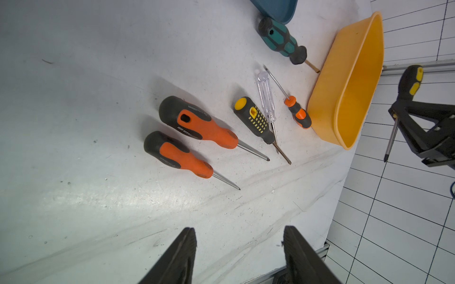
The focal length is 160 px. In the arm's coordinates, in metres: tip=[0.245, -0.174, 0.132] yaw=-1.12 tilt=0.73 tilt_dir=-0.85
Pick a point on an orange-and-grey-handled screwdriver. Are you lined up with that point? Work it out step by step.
Orange-and-grey-handled screwdriver: pixel (161, 146)
Going straight down, the gripper lands at: (168, 167)
Error right in the picture ≈ -0.010 m
Error up in the picture ≈ 0.032 m
Picture right, in the arm's axes = (cos(yaw), sin(yaw)) = (cos(-1.12), sin(-1.12)) = (0.436, -0.900)
Picture up, in the arm's axes = (-sin(yaw), cos(yaw)) = (0.900, 0.436)
Move = error right × picture right + error up × picture up = -0.010 × (0.436, -0.900) + 0.032 × (0.900, 0.436) = (0.024, 0.023) m
Goal = tip + move = (0.245, -0.174) + (0.024, 0.023) = (0.269, -0.151) m
Length of the move = √(0.024² + 0.023²) = 0.033 m
Lined up (within 0.02 m)? 0.033 ≥ 0.02, so no
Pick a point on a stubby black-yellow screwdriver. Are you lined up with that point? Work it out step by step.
Stubby black-yellow screwdriver: pixel (247, 110)
Going straight down, the gripper lands at: (168, 167)
Error right in the picture ≈ 0.093 m
Error up in the picture ≈ 0.054 m
Picture right, in the arm's axes = (cos(yaw), sin(yaw)) = (cos(-1.12), sin(-1.12)) = (0.436, -0.900)
Picture up, in the arm's axes = (-sin(yaw), cos(yaw)) = (0.900, 0.436)
Move = error right × picture right + error up × picture up = 0.093 × (0.436, -0.900) + 0.054 × (0.900, 0.436) = (0.089, -0.060) m
Goal = tip + move = (0.245, -0.174) + (0.089, -0.060) = (0.334, -0.234) m
Length of the move = √(0.089² + (-0.060)²) = 0.107 m
Lined up (within 0.02 m)? 0.107 ≥ 0.02, so no
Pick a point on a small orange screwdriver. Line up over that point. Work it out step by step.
Small orange screwdriver: pixel (301, 115)
Going straight down, the gripper lands at: (168, 167)
Error right in the picture ≈ 0.231 m
Error up in the picture ≈ 0.035 m
Picture right, in the arm's axes = (cos(yaw), sin(yaw)) = (cos(-1.12), sin(-1.12)) = (0.436, -0.900)
Picture up, in the arm's axes = (-sin(yaw), cos(yaw)) = (0.900, 0.436)
Move = error right × picture right + error up × picture up = 0.231 × (0.436, -0.900) + 0.035 × (0.900, 0.436) = (0.132, -0.193) m
Goal = tip + move = (0.245, -0.174) + (0.132, -0.193) = (0.377, -0.367) m
Length of the move = √(0.132² + (-0.193)²) = 0.234 m
Already lined up (within 0.02 m)? 0.234 ≥ 0.02, so no
